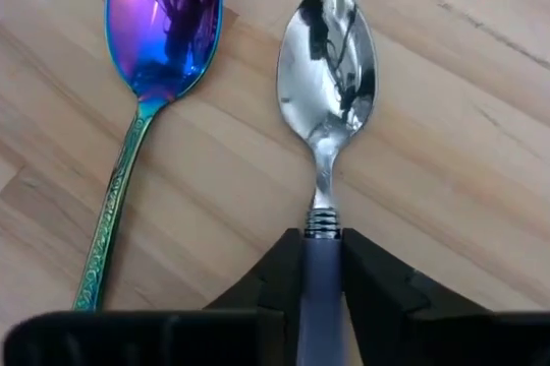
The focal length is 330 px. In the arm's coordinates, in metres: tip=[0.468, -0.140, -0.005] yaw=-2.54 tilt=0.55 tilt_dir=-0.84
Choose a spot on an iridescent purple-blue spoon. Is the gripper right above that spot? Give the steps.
Iridescent purple-blue spoon: at (162, 46)
Going straight down, the gripper lands at: (327, 241)
Offset right in the image ≈ -0.053 m
Offset up in the image ≈ 0.063 m
Image right, in the arm's axes = (cos(yaw), sin(yaw)) = (cos(-2.54), sin(-2.54)) = (-0.824, -0.566)
Image up, in the arm's axes = (-sin(yaw), cos(yaw)) = (0.566, -0.824)
Move = offset right × image right + offset up × image up = -0.053 × (-0.824, -0.566) + 0.063 × (0.566, -0.824) = (0.079, -0.022) m
Goal = tip + move = (0.468, -0.140) + (0.079, -0.022) = (0.547, -0.162) m
Length of the move = √(0.079² + (-0.022)²) = 0.082 m
Lined up (within 0.02 m)? 0.082 ≥ 0.02, so no
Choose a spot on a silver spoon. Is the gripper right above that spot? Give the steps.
Silver spoon: at (328, 71)
Going straight down, the gripper lands at: (327, 241)
Offset right in the image ≈ 0.001 m
Offset up in the image ≈ 0.053 m
Image right, in the arm's axes = (cos(yaw), sin(yaw)) = (cos(-2.54), sin(-2.54)) = (-0.824, -0.566)
Image up, in the arm's axes = (-sin(yaw), cos(yaw)) = (0.566, -0.824)
Move = offset right × image right + offset up × image up = 0.001 × (-0.824, -0.566) + 0.053 × (0.566, -0.824) = (0.029, -0.044) m
Goal = tip + move = (0.468, -0.140) + (0.029, -0.044) = (0.497, -0.184) m
Length of the move = √(0.029² + (-0.044)²) = 0.053 m
Lined up (within 0.02 m)? 0.053 ≥ 0.02, so no
